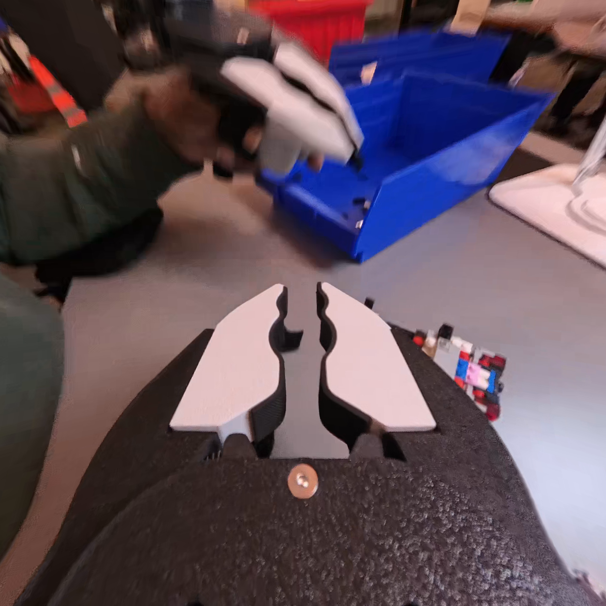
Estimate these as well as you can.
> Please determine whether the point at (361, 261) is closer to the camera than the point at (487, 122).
yes
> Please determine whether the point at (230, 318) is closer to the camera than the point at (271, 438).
yes
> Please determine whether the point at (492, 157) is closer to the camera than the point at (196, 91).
no
